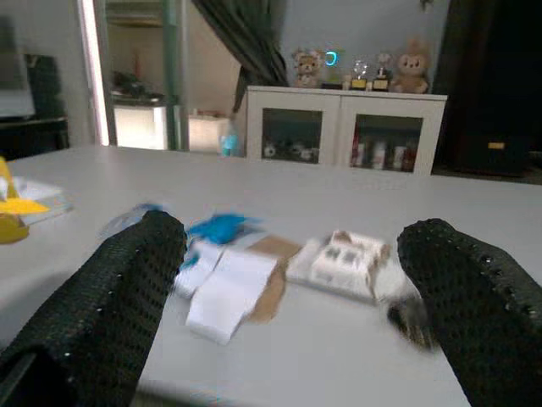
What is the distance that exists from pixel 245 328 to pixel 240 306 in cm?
1.8

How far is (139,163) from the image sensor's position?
2.712 ft

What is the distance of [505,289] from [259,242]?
36.9 centimetres

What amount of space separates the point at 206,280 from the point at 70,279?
0.840ft

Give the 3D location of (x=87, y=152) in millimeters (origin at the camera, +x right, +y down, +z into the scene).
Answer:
(-482, -123, 899)

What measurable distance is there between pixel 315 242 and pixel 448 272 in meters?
0.322

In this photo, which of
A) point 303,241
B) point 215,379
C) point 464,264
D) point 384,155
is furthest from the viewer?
point 384,155

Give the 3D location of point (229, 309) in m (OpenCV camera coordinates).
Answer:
(-0.033, 0.093, 0.282)

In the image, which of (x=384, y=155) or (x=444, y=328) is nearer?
(x=444, y=328)

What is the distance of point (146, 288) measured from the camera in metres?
0.074

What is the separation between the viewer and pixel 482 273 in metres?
0.068

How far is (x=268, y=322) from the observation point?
0.283m

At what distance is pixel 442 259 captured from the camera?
82 millimetres

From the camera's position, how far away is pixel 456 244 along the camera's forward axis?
0.078 meters

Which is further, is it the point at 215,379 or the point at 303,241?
the point at 303,241

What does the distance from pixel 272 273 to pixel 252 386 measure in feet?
0.390

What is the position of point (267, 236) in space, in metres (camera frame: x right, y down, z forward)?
(-0.002, 0.049, 0.443)

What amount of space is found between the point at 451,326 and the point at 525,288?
0.069 feet

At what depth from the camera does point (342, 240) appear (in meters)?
0.390

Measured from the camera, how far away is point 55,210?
1.558 feet

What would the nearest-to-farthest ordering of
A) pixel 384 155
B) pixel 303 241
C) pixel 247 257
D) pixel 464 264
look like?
1. pixel 464 264
2. pixel 247 257
3. pixel 303 241
4. pixel 384 155

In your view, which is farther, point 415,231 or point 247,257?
point 247,257

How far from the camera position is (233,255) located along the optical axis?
347mm
